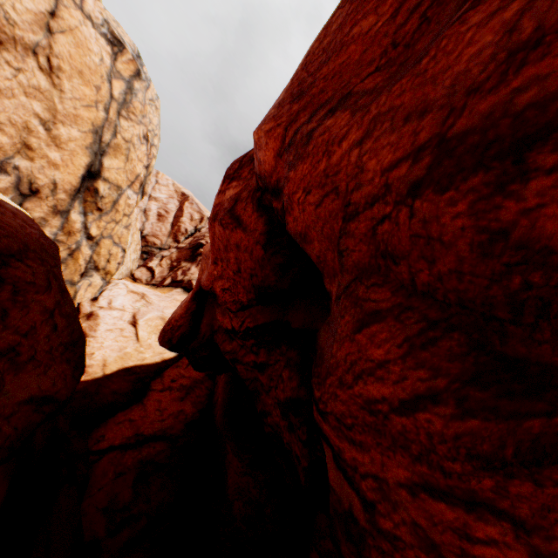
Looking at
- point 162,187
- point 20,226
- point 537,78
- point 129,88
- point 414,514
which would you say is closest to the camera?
point 537,78

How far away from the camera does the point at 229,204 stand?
534 cm

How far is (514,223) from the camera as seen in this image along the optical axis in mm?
1352

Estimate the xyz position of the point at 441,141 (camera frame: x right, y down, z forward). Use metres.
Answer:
(0.99, -0.83, 1.69)

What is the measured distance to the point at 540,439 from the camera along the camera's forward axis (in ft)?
4.92

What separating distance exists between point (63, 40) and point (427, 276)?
19442 mm

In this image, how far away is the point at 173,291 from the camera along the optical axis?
22281 mm

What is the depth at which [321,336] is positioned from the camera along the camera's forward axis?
3584mm

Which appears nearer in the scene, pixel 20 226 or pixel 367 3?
pixel 367 3

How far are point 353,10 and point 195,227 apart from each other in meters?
34.6

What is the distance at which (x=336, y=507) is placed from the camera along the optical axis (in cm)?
276

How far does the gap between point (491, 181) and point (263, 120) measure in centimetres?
317

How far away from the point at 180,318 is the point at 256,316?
4.58m

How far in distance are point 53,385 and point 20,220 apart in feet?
7.31

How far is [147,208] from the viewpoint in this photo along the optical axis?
37344 millimetres

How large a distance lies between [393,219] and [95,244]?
67.7 ft

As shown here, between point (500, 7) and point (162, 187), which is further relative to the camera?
point (162, 187)

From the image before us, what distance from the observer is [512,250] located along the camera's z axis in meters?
1.40

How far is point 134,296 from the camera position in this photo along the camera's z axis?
66.1 feet

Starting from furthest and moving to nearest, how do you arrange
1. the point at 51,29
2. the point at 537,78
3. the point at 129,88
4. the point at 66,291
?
the point at 129,88 → the point at 51,29 → the point at 66,291 → the point at 537,78

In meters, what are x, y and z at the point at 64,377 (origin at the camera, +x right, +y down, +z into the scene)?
(-3.01, 1.39, 3.91)

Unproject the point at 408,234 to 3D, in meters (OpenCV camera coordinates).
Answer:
(0.89, -0.30, 1.91)

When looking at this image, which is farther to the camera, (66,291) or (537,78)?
(66,291)
